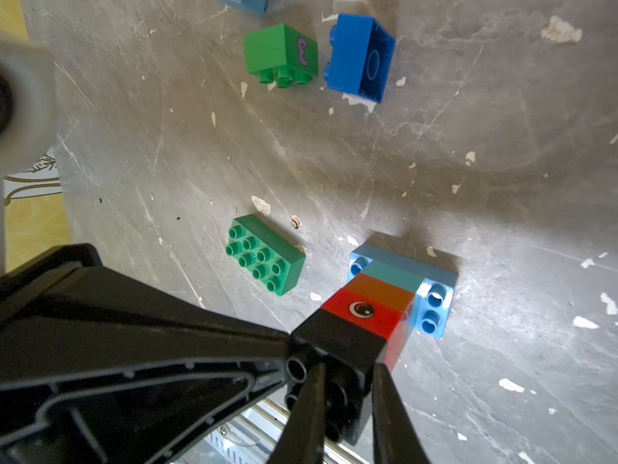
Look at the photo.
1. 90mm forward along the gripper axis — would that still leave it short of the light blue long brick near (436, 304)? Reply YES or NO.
NO
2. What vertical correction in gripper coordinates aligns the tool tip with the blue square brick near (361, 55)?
up 97mm
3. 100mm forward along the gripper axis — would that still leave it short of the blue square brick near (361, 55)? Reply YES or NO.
NO
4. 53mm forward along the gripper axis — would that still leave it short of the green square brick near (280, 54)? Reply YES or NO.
YES
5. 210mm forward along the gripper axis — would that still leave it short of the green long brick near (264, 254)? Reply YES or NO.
NO
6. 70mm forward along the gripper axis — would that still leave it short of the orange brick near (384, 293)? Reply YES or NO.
NO
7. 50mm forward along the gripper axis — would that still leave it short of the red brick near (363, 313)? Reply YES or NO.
NO
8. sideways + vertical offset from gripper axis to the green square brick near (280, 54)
left 35mm, up 100mm
